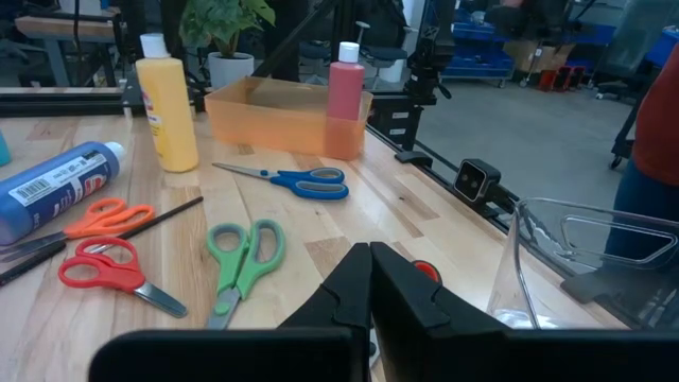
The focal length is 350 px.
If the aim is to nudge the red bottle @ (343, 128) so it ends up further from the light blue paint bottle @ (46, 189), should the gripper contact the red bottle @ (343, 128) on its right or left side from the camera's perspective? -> Left.
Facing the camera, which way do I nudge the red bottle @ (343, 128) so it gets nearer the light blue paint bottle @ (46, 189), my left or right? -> Right.
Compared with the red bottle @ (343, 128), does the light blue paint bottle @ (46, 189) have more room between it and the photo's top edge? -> Yes.
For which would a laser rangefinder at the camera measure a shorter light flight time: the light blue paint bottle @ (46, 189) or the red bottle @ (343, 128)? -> The light blue paint bottle.
